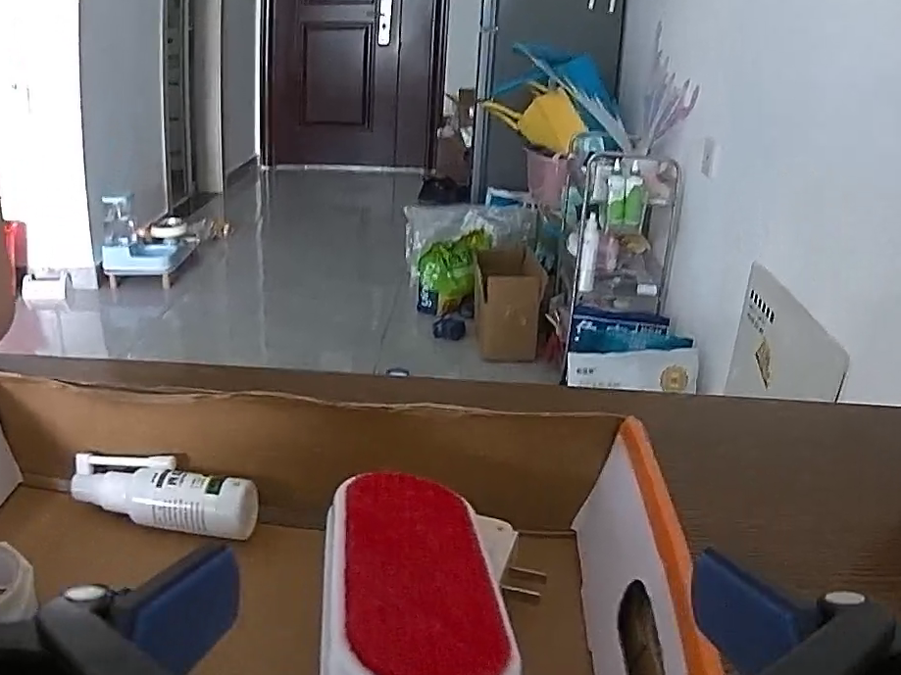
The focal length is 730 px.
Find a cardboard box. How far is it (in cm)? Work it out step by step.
Pixel: (512, 281)
Endpoints: (475, 304), (541, 304)
Apparent size = 541 - 475 = 66 px
Physical size ≈ 19.6 cm
Distance = focal length × physical size / apparent size = 730 × 19.6 / 66 = 216.8 cm
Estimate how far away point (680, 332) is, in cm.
182.2
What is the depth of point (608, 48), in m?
2.623
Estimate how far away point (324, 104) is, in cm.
434.0
